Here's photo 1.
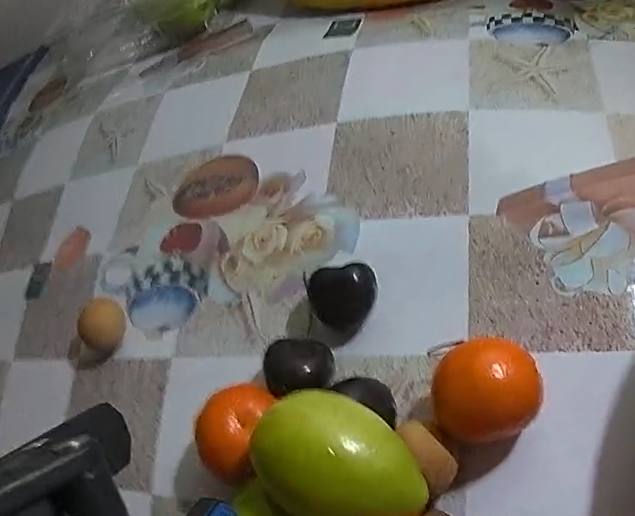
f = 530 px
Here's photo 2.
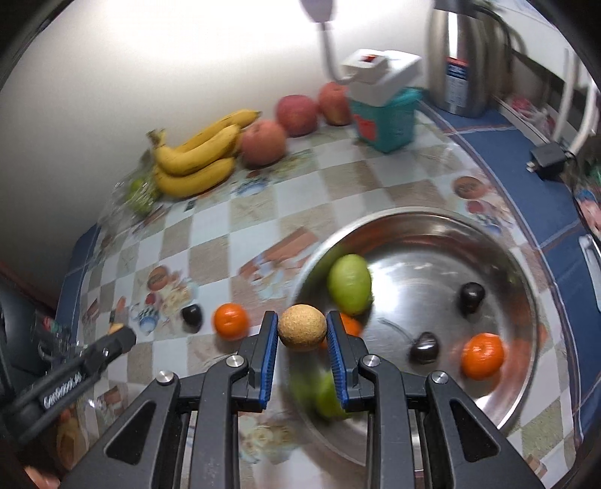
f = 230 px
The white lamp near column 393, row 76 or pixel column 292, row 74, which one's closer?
white lamp near column 393, row 76
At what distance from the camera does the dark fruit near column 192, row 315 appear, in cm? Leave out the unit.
22.9
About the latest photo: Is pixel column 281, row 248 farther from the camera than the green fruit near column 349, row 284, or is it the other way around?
pixel column 281, row 248
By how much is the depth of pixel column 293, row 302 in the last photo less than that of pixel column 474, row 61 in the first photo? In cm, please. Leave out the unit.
7.3
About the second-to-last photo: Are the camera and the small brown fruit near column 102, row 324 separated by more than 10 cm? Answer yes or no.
Yes
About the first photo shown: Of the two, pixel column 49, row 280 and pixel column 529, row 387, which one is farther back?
pixel column 49, row 280
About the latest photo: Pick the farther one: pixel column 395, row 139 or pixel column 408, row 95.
pixel column 395, row 139
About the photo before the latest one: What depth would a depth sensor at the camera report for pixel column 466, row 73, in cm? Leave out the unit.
26.0
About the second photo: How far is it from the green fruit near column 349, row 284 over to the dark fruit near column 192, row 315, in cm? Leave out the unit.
17.1
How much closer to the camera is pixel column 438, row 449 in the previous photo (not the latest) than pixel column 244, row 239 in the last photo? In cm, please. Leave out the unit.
12.2
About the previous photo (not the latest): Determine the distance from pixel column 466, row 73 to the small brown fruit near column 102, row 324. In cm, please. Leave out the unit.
22.0
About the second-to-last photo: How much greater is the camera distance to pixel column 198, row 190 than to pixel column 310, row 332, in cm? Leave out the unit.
6.7
